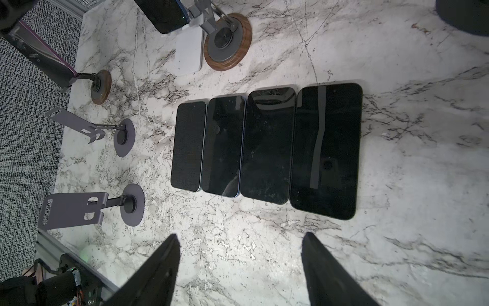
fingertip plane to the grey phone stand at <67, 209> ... 15.4 centimetres
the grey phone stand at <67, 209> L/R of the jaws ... Left
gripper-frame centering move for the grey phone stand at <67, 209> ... 28.4 centimetres to the left; 13.1 centimetres down
